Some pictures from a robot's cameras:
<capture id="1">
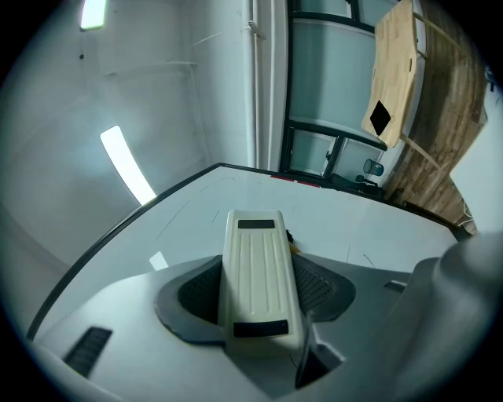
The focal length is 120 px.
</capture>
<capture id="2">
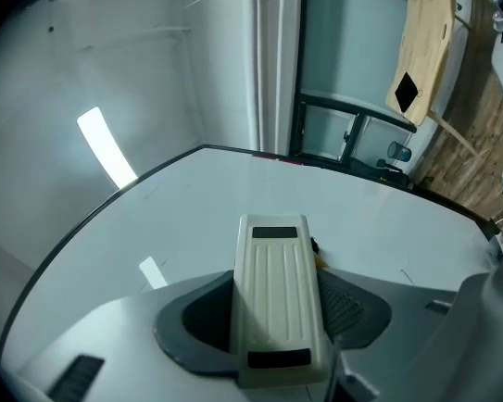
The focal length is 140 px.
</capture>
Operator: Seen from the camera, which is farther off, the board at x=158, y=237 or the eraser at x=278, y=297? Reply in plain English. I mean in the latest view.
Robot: When the board at x=158, y=237 and the eraser at x=278, y=297 are compared by camera distance, the farther is the board.
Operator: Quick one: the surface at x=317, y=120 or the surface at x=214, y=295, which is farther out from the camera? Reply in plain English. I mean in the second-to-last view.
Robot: From the camera's viewpoint, the farther of the surface at x=214, y=295 and the surface at x=317, y=120 is the surface at x=317, y=120.
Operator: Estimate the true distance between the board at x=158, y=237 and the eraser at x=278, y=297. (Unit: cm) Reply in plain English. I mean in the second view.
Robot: distance from the board at x=158, y=237 to the eraser at x=278, y=297 is roughly 13.1 cm
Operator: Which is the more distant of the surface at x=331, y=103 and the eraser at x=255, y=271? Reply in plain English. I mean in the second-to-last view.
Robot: In terms of distance to the camera, between the surface at x=331, y=103 and the eraser at x=255, y=271 the larger belongs to the surface at x=331, y=103.
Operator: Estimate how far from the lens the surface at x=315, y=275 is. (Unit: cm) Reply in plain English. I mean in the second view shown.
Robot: Looking through the camera, the surface at x=315, y=275 is about 7.0 cm away.
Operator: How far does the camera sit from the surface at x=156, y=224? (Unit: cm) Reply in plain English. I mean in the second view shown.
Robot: Measured from the camera, the surface at x=156, y=224 is 14.7 cm away.
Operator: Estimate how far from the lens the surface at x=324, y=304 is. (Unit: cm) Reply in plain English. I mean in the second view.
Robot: The surface at x=324, y=304 has a depth from the camera of 6.0 cm.
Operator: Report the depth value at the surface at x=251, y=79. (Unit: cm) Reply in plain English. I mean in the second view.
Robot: The surface at x=251, y=79 lies at roughly 103.2 cm from the camera.
